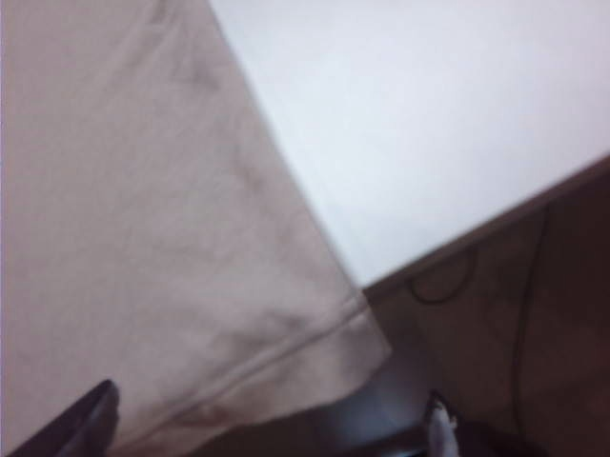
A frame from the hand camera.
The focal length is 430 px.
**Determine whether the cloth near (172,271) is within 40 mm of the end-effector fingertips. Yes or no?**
No.

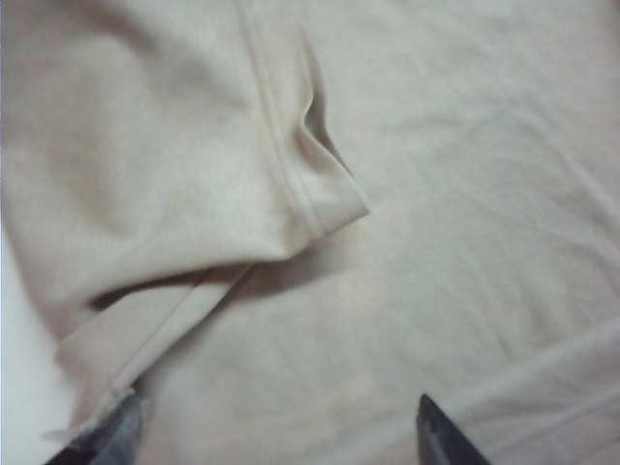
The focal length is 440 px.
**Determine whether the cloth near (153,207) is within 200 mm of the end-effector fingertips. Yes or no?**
Yes.

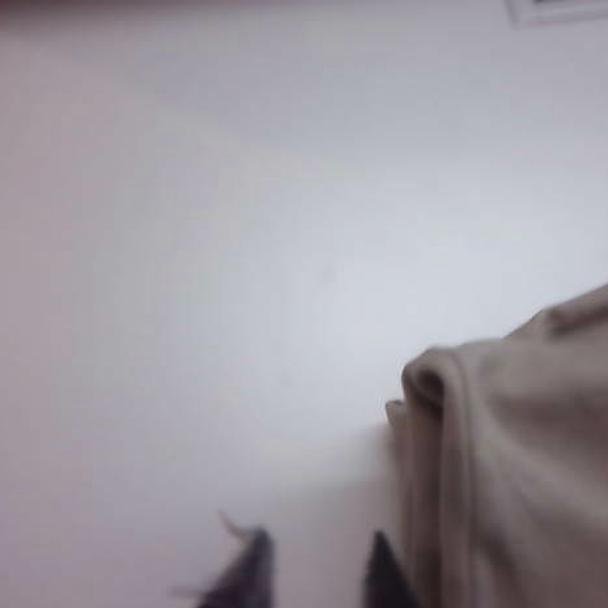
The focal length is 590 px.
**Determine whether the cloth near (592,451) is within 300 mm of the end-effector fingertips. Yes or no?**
Yes.

